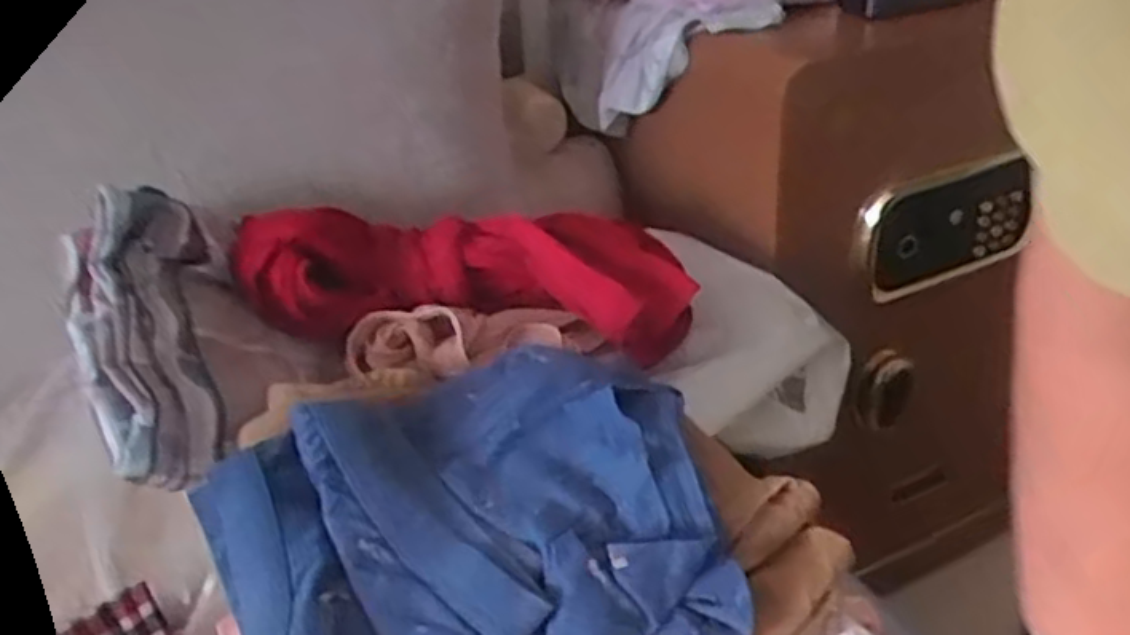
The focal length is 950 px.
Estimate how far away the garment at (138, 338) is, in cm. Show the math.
Endpoints: (147, 186), (147, 484)
Actual span ≈ 19.4 cm
Apparent span = 484 - 186 = 298 px
Distance from the camera = focal length * actual span / apparent span = 950 * 19.4 / 298 = 61.8 cm
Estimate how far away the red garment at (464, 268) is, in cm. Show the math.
Endpoints: (231, 254), (698, 292)
Actual span ≈ 36.5 cm
Apparent span = sqrt((698 - 231)^2 + (292 - 254)^2) = 469 px
Distance from the camera = focal length * actual span / apparent span = 950 * 36.5 / 469 = 73.9 cm
